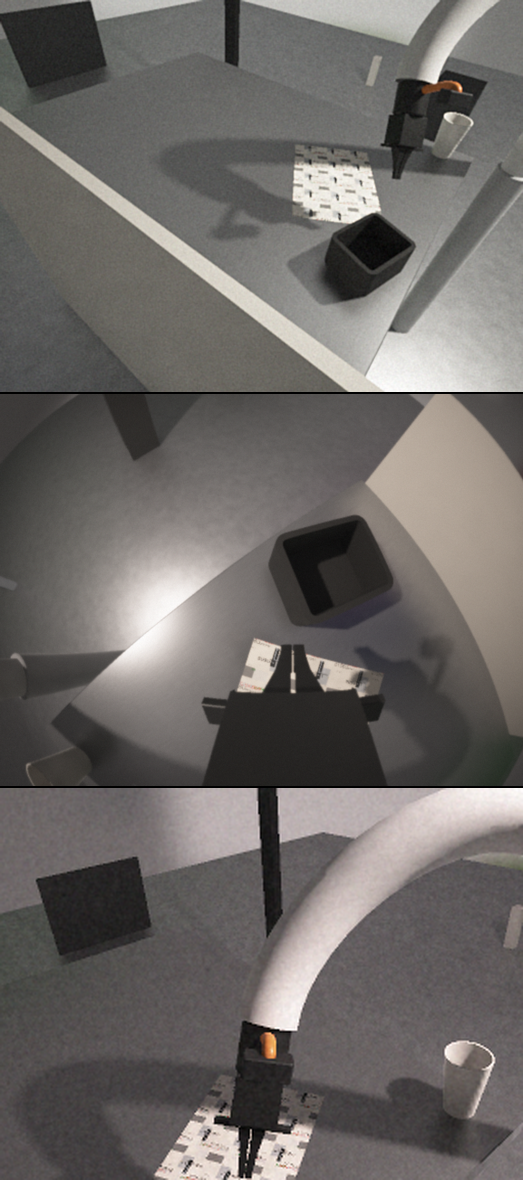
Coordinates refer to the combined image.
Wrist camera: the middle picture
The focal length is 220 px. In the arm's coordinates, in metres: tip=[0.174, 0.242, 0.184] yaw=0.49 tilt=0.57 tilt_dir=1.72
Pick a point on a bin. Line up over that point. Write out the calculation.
Bin: at (329, 569)
Going straight down, the gripper lands at: (270, 642)
Error right in the picture: about 0.087 m
Error up in the picture: about 0.104 m
Picture right, in the arm's axes = (cos(yaw), sin(yaw)) = (cos(0.49), sin(0.49)) = (0.882, 0.471)
Picture up, in the arm's axes = (-sin(yaw), cos(yaw)) = (-0.471, 0.882)
Move = error right * picture right + error up * picture up = 0.087 * (0.882, 0.471) + 0.104 * (-0.471, 0.882) = (0.028, 0.133) m
New position = tip + move = (0.174, 0.242) + (0.028, 0.133) = (0.202, 0.375) m
Distance to move = sqrt(0.028^2 + 0.133^2) = 0.136 m
Lined up already (within 0.02 m)? 0.136 >= 0.02, so no
